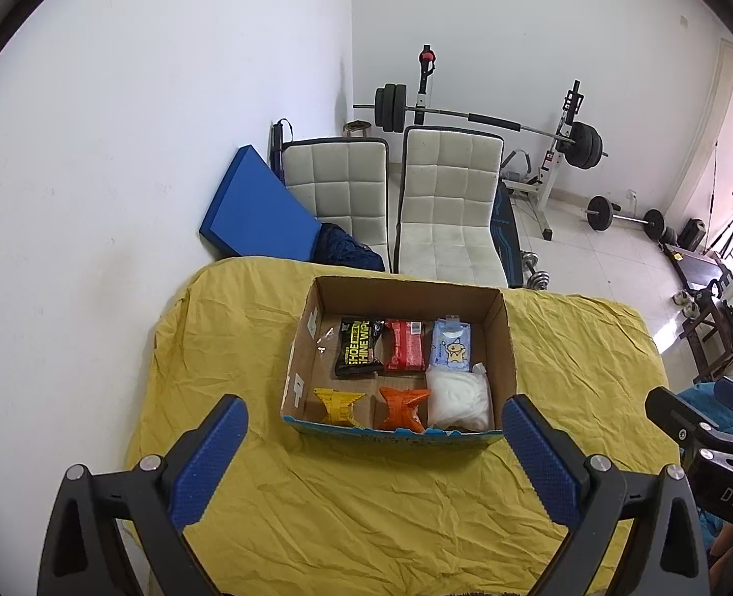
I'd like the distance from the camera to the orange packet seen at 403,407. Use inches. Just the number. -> 17.9
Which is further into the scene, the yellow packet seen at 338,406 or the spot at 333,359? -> spot at 333,359
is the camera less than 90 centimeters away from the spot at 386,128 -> no
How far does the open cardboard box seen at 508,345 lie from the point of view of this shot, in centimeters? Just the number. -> 46.3
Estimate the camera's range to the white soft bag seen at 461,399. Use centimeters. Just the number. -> 45.5
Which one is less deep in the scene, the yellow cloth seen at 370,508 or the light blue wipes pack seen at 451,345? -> yellow cloth
